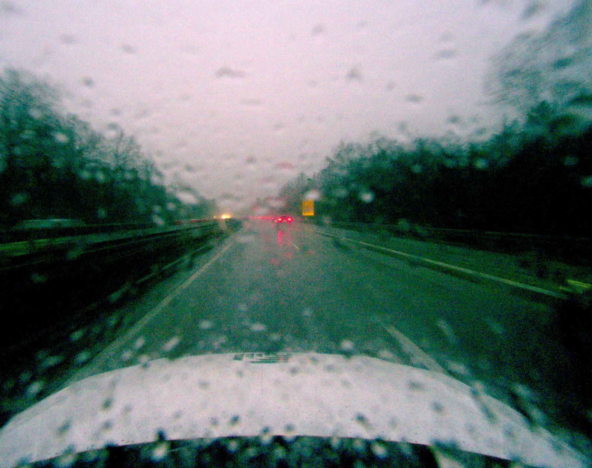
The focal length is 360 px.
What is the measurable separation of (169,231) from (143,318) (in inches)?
407

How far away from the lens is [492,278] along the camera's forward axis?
30.5ft

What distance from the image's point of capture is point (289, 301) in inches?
262

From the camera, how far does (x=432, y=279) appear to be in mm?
8780

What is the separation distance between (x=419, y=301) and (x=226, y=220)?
117 ft

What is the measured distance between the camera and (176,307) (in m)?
6.11

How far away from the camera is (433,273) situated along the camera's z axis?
32.1 ft

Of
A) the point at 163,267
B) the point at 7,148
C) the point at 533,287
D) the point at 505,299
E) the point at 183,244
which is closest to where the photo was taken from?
the point at 505,299

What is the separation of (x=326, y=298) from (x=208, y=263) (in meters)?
6.13

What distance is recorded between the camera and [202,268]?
10416 mm

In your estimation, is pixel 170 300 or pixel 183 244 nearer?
pixel 170 300

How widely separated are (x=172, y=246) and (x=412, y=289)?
1174 cm

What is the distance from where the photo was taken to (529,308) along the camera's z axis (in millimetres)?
6314

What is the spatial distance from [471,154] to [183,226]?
23320 mm

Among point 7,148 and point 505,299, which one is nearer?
point 505,299

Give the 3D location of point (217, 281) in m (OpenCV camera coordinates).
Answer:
(-1.90, 1.11, 8.52)

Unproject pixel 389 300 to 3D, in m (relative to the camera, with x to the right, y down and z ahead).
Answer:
(1.61, 1.16, 6.76)

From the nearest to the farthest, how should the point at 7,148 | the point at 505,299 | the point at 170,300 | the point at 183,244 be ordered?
the point at 170,300, the point at 505,299, the point at 183,244, the point at 7,148

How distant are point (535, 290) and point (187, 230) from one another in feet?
50.8

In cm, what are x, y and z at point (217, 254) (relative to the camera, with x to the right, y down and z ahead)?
(-322, 81, 1433)

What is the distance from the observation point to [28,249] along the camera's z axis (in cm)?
585

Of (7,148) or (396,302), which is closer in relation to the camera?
(396,302)

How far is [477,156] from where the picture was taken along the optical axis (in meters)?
29.8
